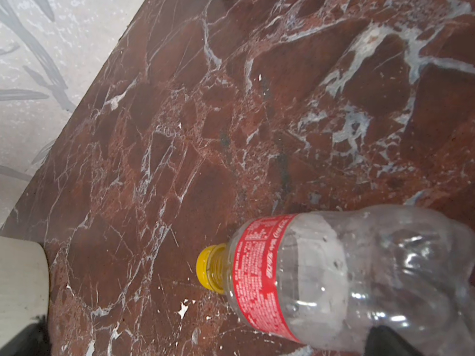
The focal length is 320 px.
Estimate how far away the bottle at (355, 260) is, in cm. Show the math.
Real size ~ 6.0 cm
Edges: (333, 350), (368, 207)
Size in pixels = sqrt((368 - 333)**2 + (350 - 207)**2) = 147 px
Distance = focal length * real size / size in pixels = 320 * 6.0 / 147 = 13.1 cm
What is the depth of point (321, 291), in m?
0.133
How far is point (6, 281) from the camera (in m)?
0.424
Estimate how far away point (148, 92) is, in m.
0.399
